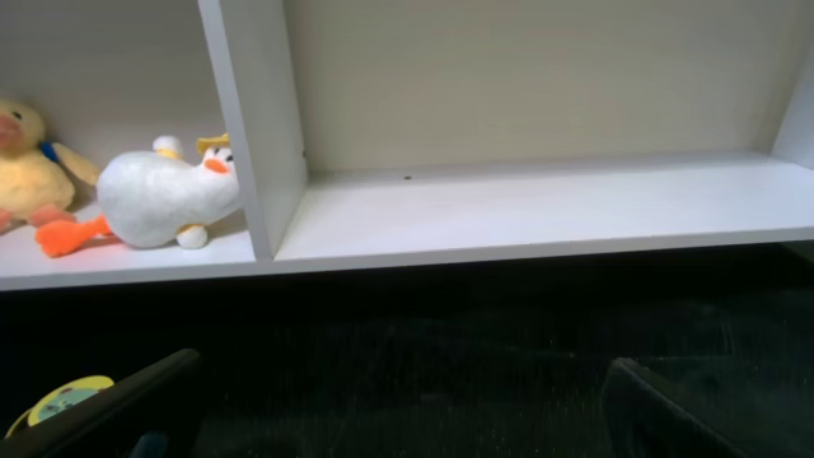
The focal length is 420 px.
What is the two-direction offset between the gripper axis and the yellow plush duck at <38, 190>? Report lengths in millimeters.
left by 343 mm and down by 72 mm

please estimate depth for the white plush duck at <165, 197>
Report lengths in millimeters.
316 mm

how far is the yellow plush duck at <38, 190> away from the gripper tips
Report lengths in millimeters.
445 mm

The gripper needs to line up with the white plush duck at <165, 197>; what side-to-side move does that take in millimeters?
left by 186 mm

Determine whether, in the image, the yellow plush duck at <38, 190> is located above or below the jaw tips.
above

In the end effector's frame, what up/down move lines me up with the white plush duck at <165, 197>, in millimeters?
down by 52 mm

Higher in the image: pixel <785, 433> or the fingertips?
the fingertips

